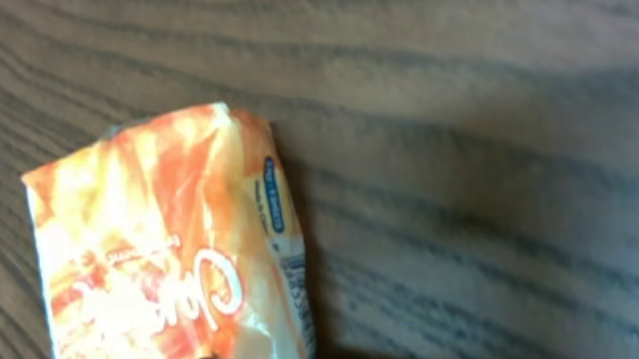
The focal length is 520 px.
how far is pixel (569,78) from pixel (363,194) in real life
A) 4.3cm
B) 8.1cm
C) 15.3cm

A

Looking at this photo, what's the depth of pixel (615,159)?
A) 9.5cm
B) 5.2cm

A

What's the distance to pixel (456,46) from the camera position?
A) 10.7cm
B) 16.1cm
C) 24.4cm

A

